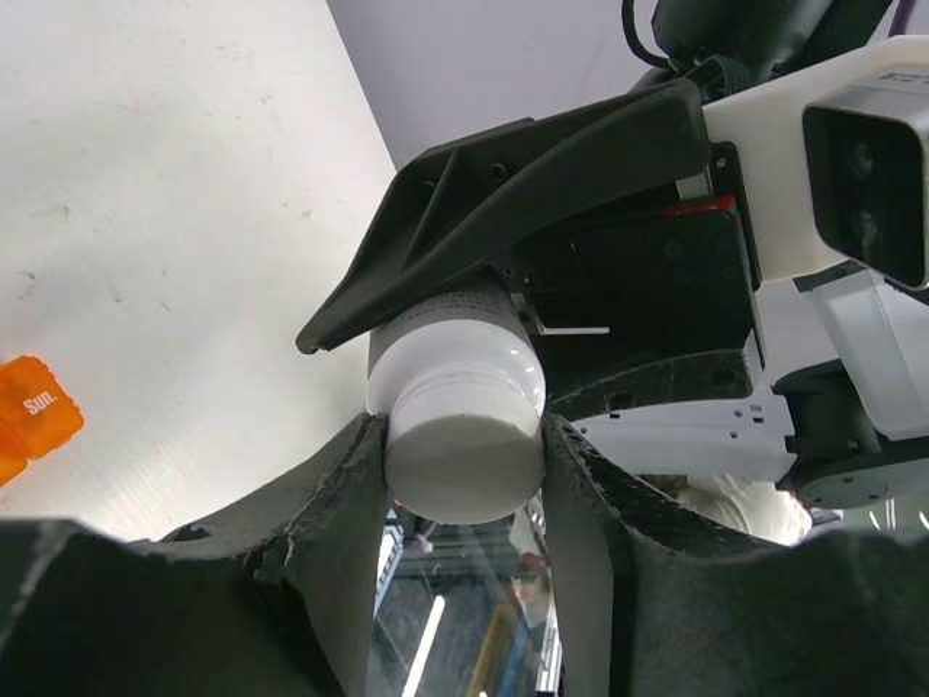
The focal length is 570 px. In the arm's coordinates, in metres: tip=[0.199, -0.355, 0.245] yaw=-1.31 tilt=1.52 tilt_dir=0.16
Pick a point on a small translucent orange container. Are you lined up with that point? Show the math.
Small translucent orange container: at (39, 417)
Spot straight below the gripper: (465, 423)
Offset right in the image: about -0.006 m
Offset up in the image: about 0.040 m
Image right, in the arm's axes = (cos(yaw), sin(yaw)) = (cos(-1.31), sin(-1.31)) = (0.258, -0.966)
Image up, in the arm's axes = (-sin(yaw), cos(yaw)) = (0.966, 0.258)
Move = offset right * image right + offset up * image up = -0.006 * (0.258, -0.966) + 0.040 * (0.966, 0.258) = (0.037, 0.016) m
New position = tip + move = (0.199, -0.355) + (0.037, 0.016) = (0.236, -0.339) m
Distance to move = sqrt(0.037^2 + 0.016^2) = 0.040 m
Lined up (within 0.02 m)? 0.040 >= 0.02, so no
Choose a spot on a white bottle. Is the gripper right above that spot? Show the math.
White bottle: at (456, 378)
Spot straight below the gripper: (465, 423)
Offset right in the image: about -0.017 m
Offset up in the image: about 0.002 m
Image right, in the arm's axes = (cos(yaw), sin(yaw)) = (cos(-1.31), sin(-1.31)) = (0.258, -0.966)
Image up, in the arm's axes = (-sin(yaw), cos(yaw)) = (0.966, 0.258)
Move = offset right * image right + offset up * image up = -0.017 * (0.258, -0.966) + 0.002 * (0.966, 0.258) = (-0.002, 0.017) m
New position = tip + move = (0.199, -0.355) + (-0.002, 0.017) = (0.197, -0.338) m
Distance to move = sqrt((-0.002)^2 + 0.017^2) = 0.017 m
Lined up (within 0.02 m)? 0.017 < 0.02, so yes
